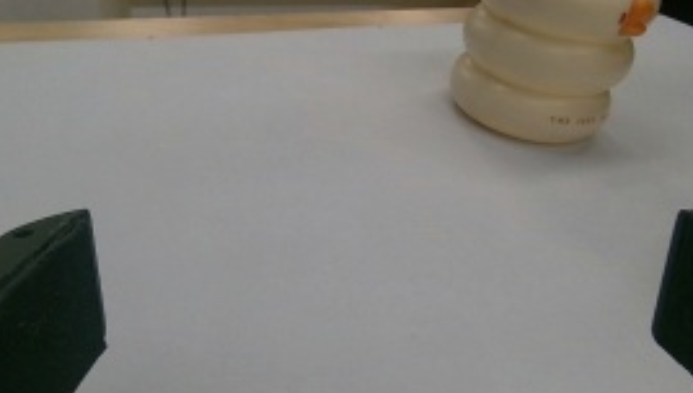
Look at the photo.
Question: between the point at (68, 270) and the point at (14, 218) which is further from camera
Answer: point at (14, 218)

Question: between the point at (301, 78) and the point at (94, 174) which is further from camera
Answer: point at (301, 78)

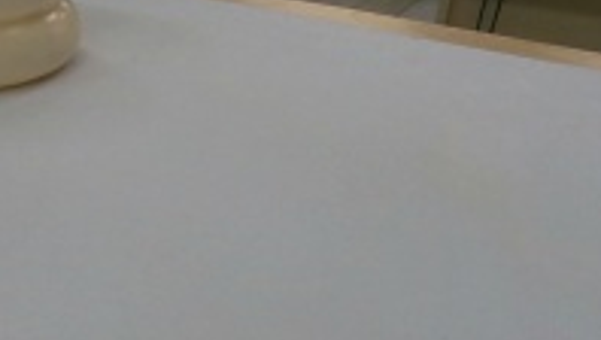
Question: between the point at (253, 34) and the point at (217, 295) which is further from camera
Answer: point at (253, 34)

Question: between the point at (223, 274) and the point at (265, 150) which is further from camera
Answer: point at (265, 150)

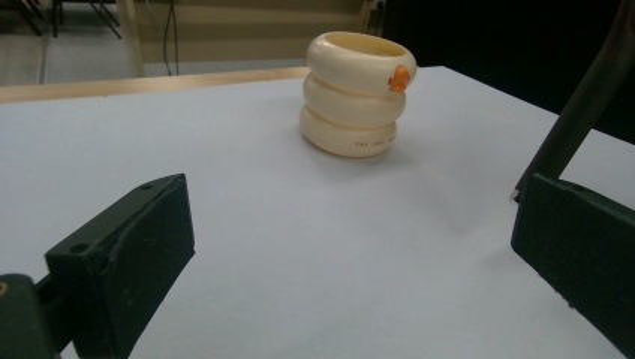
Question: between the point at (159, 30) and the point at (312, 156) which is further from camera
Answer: point at (159, 30)

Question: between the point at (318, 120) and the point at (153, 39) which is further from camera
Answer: point at (153, 39)

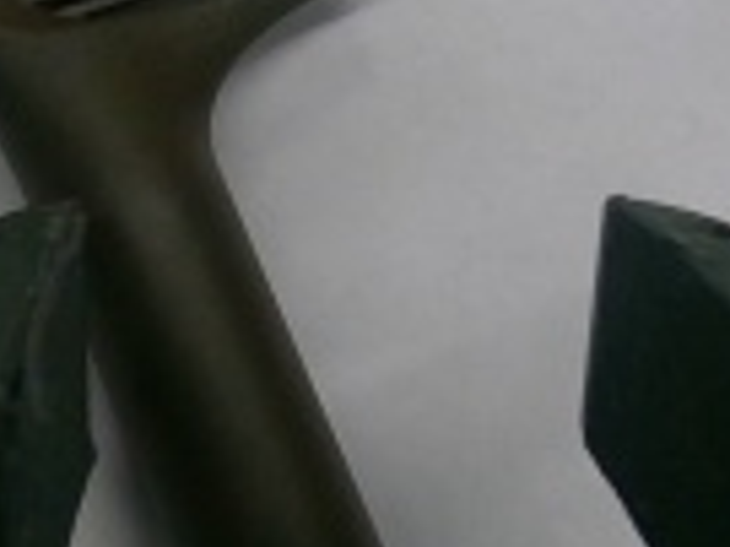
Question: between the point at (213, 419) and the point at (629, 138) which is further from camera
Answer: point at (629, 138)

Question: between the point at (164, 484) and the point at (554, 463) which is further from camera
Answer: point at (554, 463)

